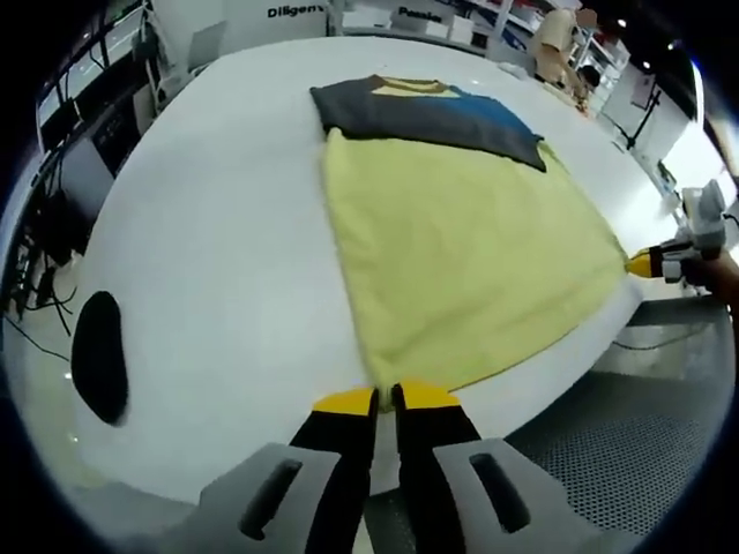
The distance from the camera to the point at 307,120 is twenty-three centimetres.
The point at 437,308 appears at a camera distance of fourteen centimetres.
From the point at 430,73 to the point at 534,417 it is fifty-nine centimetres.
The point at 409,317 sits fourteen centimetres from the camera.
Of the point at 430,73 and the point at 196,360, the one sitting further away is the point at 430,73.
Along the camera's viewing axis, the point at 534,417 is twelve centimetres out.
